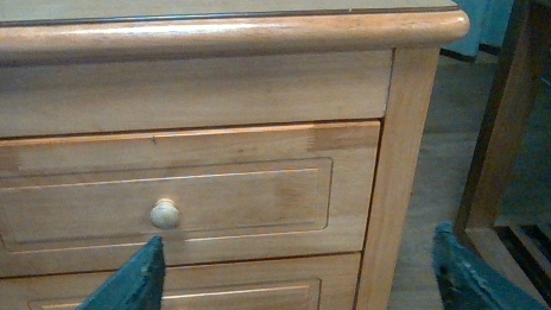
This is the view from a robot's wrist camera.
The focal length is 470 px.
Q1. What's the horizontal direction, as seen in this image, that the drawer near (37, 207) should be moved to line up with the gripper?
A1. right

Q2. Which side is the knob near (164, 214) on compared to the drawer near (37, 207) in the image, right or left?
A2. right

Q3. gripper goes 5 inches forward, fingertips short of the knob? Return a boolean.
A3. True

